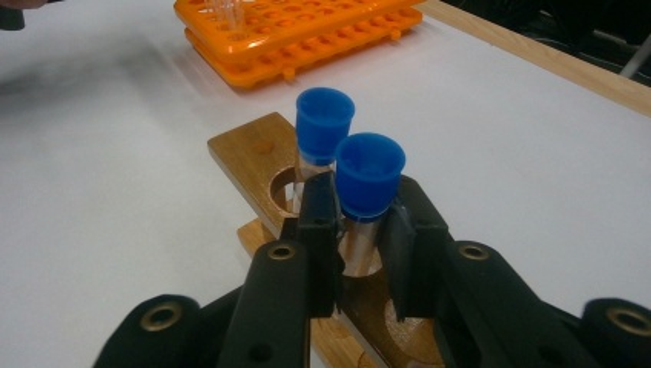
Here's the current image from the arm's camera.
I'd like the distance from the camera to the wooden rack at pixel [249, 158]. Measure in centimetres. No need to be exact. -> 13 cm
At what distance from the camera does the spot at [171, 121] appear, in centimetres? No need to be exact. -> 28 cm
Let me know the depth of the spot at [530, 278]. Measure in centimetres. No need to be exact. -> 19 cm
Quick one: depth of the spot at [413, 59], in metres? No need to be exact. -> 0.35 m
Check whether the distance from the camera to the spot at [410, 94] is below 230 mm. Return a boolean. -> false
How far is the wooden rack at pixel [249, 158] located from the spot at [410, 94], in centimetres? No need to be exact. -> 22 cm
